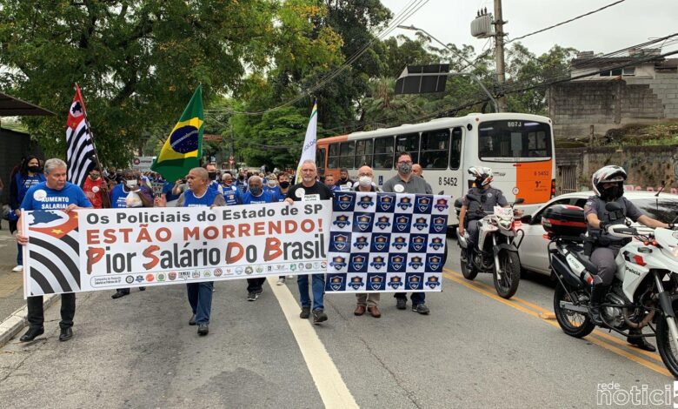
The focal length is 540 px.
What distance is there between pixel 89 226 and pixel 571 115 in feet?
95.5

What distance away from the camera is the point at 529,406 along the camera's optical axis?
3.90 meters

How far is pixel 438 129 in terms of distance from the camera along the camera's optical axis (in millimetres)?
15430

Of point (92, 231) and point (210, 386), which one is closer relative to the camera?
point (210, 386)

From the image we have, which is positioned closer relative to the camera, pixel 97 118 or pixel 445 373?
pixel 445 373

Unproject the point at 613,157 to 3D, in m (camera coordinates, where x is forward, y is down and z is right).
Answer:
(19.75, -1.70, 10.01)

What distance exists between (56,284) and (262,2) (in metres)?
12.6

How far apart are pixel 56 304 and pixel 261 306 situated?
2.97 metres

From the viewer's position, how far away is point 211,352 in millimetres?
5164

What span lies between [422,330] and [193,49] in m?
10.5

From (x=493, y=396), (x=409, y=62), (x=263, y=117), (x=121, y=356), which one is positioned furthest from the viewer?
(x=409, y=62)

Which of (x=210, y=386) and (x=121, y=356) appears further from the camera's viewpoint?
(x=121, y=356)

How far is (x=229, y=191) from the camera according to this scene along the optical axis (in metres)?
9.23

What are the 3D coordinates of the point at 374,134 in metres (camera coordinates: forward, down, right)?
(19.64, -2.54, 1.28)

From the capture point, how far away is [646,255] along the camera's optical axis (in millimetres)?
4520

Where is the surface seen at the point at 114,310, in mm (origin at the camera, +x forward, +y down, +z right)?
(7008, 1368, -2910)

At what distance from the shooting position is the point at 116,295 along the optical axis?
7.74 metres

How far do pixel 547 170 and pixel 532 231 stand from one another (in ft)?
22.6

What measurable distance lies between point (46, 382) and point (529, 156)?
12815 mm

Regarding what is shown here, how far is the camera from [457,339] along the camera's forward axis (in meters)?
5.52

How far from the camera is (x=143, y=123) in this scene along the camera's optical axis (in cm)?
1490

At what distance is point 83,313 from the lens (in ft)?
22.5

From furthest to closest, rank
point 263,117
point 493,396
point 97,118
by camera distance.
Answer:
point 263,117 > point 97,118 > point 493,396
